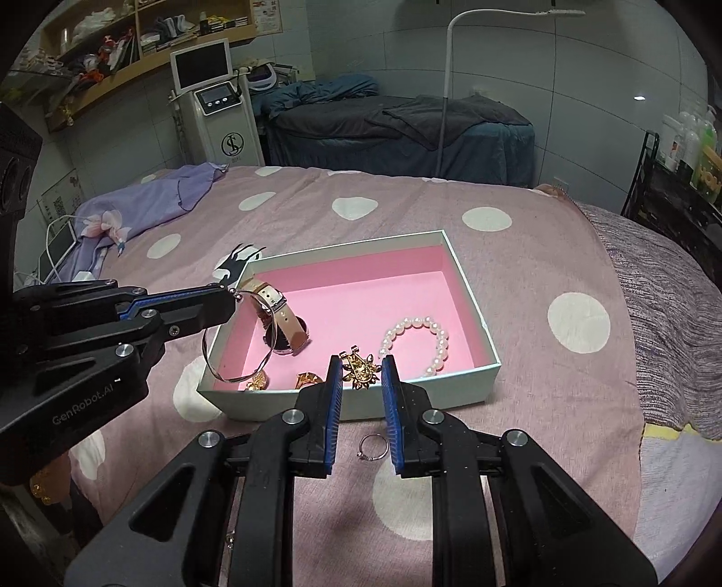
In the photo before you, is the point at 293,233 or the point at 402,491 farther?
the point at 293,233

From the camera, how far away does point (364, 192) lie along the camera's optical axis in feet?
1.45

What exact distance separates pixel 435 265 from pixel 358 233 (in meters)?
0.12

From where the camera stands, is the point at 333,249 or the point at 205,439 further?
the point at 333,249

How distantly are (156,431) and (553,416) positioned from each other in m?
0.32

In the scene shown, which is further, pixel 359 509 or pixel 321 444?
pixel 359 509

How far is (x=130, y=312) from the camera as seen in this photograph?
0.09 m

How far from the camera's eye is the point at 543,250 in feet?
0.88

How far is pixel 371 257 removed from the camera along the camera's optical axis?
10.53 inches

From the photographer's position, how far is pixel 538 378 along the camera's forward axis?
17.2cm

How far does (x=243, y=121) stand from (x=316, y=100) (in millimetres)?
532

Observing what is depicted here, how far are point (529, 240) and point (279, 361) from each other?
0.31 metres

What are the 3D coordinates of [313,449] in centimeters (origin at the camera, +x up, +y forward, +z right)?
(-4.5, 6.9, -1.3)

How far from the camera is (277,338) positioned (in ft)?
0.78

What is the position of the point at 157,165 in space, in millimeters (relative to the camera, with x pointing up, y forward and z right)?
(863, 1365, -1378)

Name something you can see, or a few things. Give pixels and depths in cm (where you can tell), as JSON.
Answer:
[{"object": "purple cloth", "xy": [149, 203], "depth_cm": 47.1}, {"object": "watch", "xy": [289, 321], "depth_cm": 21.5}, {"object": "thin silver bangle", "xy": [235, 348]}, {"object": "gold brooch", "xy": [360, 369]}, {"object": "machine", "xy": [217, 113], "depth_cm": 107.4}, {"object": "small ring", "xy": [373, 447]}]

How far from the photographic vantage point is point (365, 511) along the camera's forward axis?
13.0 centimetres

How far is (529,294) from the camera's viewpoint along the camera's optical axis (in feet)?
0.76
